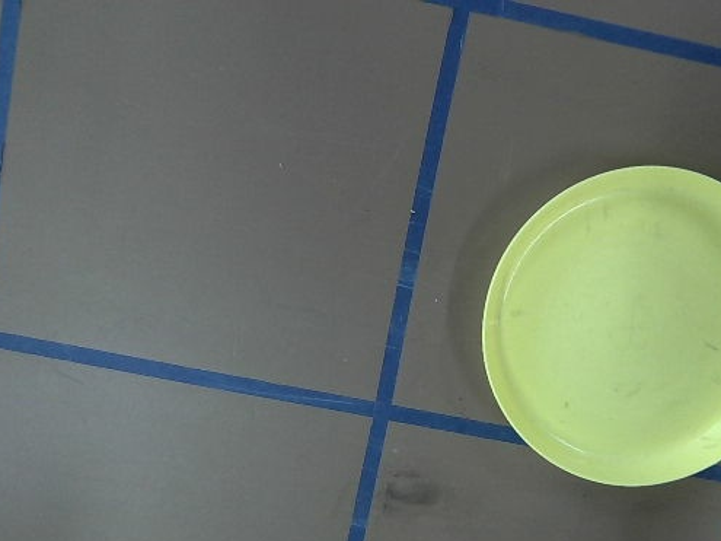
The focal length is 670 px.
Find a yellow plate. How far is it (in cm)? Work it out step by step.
Pixel: (643, 320)
Opposite edges: (572, 187), (711, 464)
Apparent size = √((711 - 572)² + (464 - 187)²) = 310 px
True size ≈ 18.5 cm
Distance = focal length · true size / apparent size = 670 · 18.5 / 310 = 40.0 cm
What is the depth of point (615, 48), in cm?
37.8
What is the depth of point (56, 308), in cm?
39.4
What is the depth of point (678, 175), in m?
0.378
